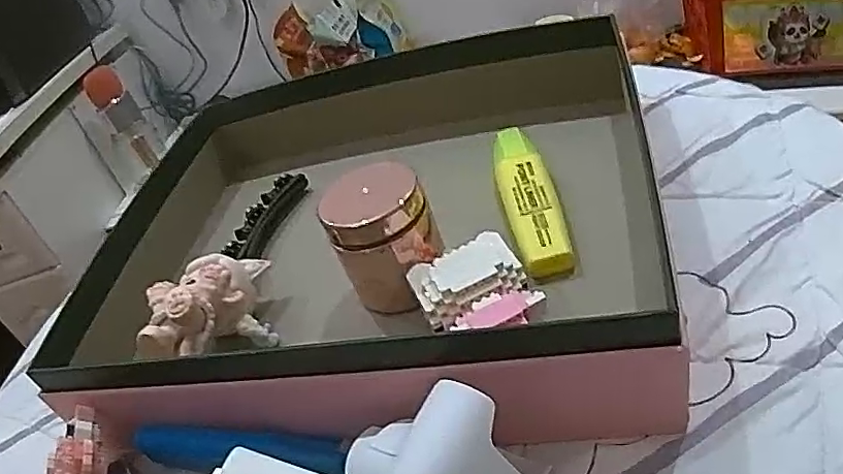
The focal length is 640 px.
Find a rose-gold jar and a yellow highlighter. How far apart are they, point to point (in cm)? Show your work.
Rose-gold jar: pixel (373, 212), depth ≈ 25.3 cm
Yellow highlighter: pixel (527, 192), depth ≈ 29.7 cm
Difference across the image ≈ 7.1 cm
Depth difference = 29.7 - 25.3 = 4.4 cm
Straight-line distance = √(difference across the image² + depth difference²) = √(7.1² + 4.4²) = 8.4 cm
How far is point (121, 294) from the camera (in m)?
0.321
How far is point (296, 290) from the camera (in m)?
0.321
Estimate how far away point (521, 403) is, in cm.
20.9
